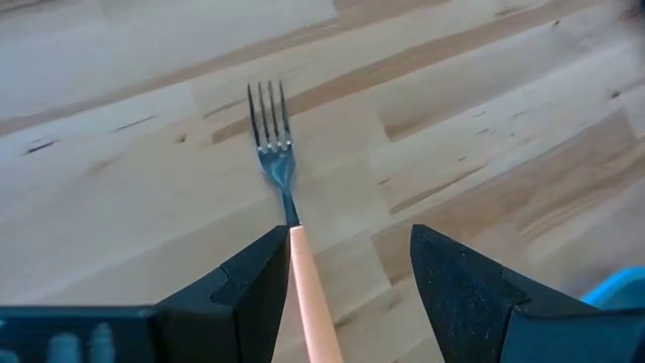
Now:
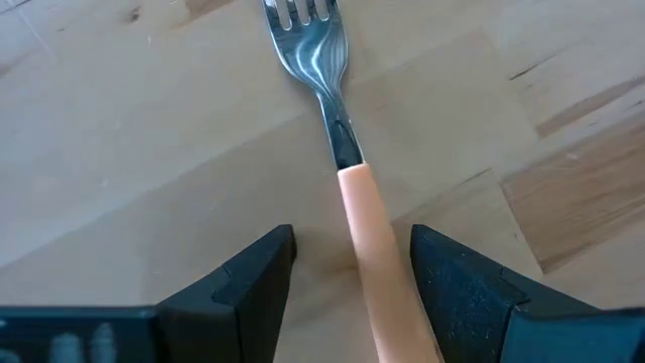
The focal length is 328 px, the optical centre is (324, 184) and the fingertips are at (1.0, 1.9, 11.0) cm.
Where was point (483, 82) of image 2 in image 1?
[364, 185]
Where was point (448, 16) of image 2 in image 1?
[349, 150]
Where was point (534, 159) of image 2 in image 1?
[387, 225]
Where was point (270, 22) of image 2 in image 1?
[257, 148]
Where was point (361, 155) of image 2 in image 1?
[299, 222]
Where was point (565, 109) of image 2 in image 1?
[405, 200]
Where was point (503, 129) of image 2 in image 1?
[372, 210]
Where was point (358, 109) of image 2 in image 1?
[299, 195]
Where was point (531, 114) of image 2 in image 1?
[387, 202]
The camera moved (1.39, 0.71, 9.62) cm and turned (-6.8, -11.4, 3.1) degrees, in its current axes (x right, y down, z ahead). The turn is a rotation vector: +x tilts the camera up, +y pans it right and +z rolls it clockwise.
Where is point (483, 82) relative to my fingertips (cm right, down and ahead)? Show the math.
Same point in image 1: (364, 185)
Lens distortion: small
Without the rotation = (364, 185) rotated by (6.8, 11.4, -3.1) degrees = (432, 141)
Parallax in y = 141 − 82 = 59 px
Pixels from centre = 141 − 184 = -43 px
Depth = (focal length × move down − pixels from centre × move ahead) ÷ parallax = (328 × 0.71 − (-43) × 9.62) ÷ 59 = (232.88 − (-413.66)) ÷ 59 = 646.54 ÷ 59 = 11.0 cm
Right of the camera = (x − centre x) × depth ÷ focal length = (483 − 324) × 11.0 ÷ 328 = 5.3 cm
Down from the camera = (y − centre y) × depth ÷ focal length = (82 − 184) × 11.0 ÷ 328 = -3.4 cm
Offset = (right, down, depth) − fingertips = (5.3, -3.4, 11.0) − (1.0, 1.9, 11.0) = (4.3, -5.3, 0.0) cm
Between the fingers? no
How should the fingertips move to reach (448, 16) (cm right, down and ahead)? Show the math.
Same point in image 1: (349, 150)
Lens distortion: small
Without the rotation = (349, 150) rotated by (6.8, 11.4, -3.1) degrees = (415, 105)
Parallax in y = 105 − 16 = 89 px
Pixels from centre = 105 − 184 = -79 px
Depth = (focal length × move down − pixels from centre × move ahead) ÷ parallax = (328 × 0.71 − (-79) × 9.62) ÷ 89 = (232.88 − (-759.98)) ÷ 89 = 992.86 ÷ 89 = 11.2 cm
Right of the camera = (x − centre x) × depth ÷ focal length = (448 − 324) × 11.2 ÷ 328 = 4.2 cm
Down from the camera = (y − centre y) × depth ÷ focal length = (16 − 184) × 11.2 ÷ 328 = -5.7 cm
Offset = (right, down, depth) − fingertips = (4.2, -5.7, 11.2) − (1.0, 1.9, 11.0) = (3.2, -7.6, 0.2) cm
Between the fingers? no
